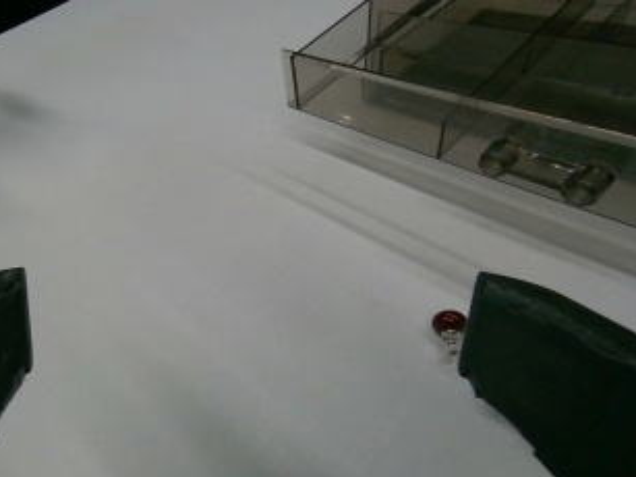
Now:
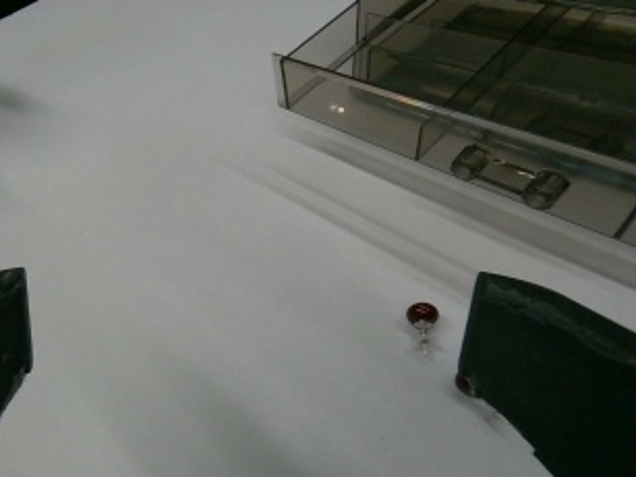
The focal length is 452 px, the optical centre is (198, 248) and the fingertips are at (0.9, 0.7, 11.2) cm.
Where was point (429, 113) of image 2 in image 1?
[454, 103]
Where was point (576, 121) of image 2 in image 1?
[610, 117]
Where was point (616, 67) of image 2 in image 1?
out of view
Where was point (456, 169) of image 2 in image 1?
[485, 163]
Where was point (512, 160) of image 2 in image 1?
[547, 154]
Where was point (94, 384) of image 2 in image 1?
[88, 396]
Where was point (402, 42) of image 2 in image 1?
[419, 40]
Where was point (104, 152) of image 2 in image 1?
[107, 157]
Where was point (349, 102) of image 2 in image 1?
[360, 106]
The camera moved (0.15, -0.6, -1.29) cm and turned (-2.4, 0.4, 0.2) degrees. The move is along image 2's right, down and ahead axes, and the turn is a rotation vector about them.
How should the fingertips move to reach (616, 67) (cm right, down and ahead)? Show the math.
In image 1: out of view, so can't triangulate
Estimated depth ≈ 17.3 cm
Right of the camera = (x - centre x) · depth / focal length = (616 - 198) · 17.3 / 452 = 16.0 cm
Down from the camera = (y - centre y) · depth / focal length = (67 - 248) · 17.3 / 452 = -6.9 cm
From the fingertips = (right, down, depth) - fingertips = (16.0, -6.9, 17.3) - (0.9, 0.7, 11.2) = (15.1, -7.6, 6.1) cm
Between the fingers? no
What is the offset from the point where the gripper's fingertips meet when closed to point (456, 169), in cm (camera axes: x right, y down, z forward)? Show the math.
In image 1: (485, 163)
Lens distortion: small
Without the rotation = (485, 163) rotated by (2.4, -0.4, -0.2) degrees = (483, 143)
Parallax in x = 483 - 456 = 27 px
Pixels from centre = 483 - 198 = 285 px
Depth = (focal length · move right - pixels from centre · move ahead) / parallax = (452 · 0.15 - 285 · (-1.29)) / 27 = (67.8 - (-367.65)) / 27 = 435.45 / 27 = 16.1 cm
Right of the camera = (x - centre x) · depth / focal length = (456 - 198) · 16.1 / 452 = 9.2 cm
Down from the camera = (y - centre y) · depth / focal length = (169 - 248) · 16.1 / 452 = -2.8 cm
From the fingertips = (right, down, depth) - fingertips = (9.2, -2.8, 16.1) - (0.9, 0.7, 11.2) = (8.3, -3.5, 4.9) cm
Between the fingers? no
